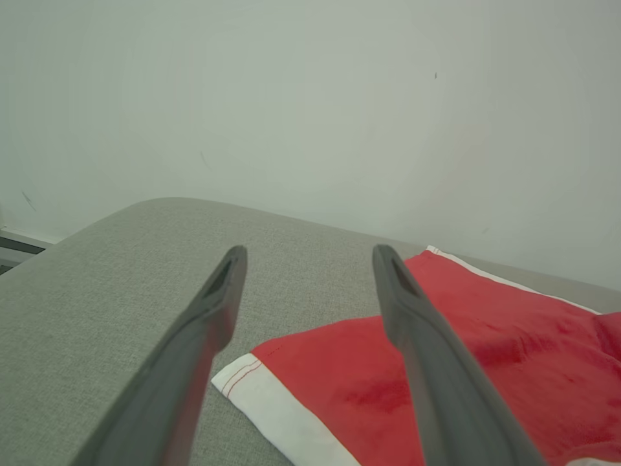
Depth of the spot at <575, 258> from the viewer? Answer in inches. Format: JSON
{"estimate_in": 24.2}
Compute the depth of the spot at <298, 60> in camera coordinates. Answer in inches. Format: JSON
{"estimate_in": 21.6}
the depth at the spot at <475, 78>? Answer in inches. Format: JSON
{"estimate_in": 20.6}
So how far away from us is the spot at <576, 85> in this picture? Answer in inches. Format: JSON
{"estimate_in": 19.9}
Which is at less depth: the spot at <555, 252> or the spot at <411, 292>? Format: JSON
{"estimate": "spot at <411, 292>"}
Compute the depth of the spot at <561, 184> in camera coordinates. Answer in inches. Format: JSON
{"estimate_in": 22.3}
